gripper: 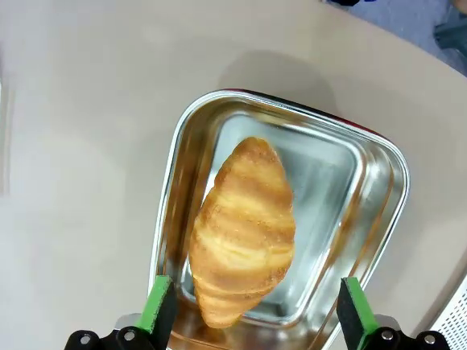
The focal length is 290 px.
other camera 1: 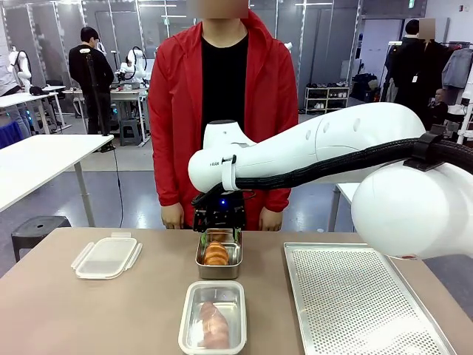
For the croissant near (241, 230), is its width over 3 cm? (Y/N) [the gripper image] Y
